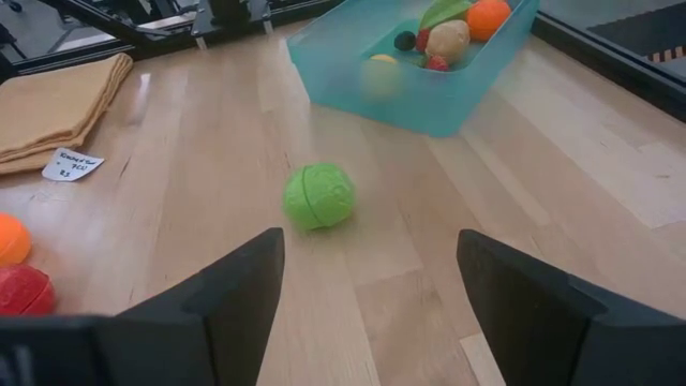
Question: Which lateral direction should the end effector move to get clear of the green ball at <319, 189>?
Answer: right

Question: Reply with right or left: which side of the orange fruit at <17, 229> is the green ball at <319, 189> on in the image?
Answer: right

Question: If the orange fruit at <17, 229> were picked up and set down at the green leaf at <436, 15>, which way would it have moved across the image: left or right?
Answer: right

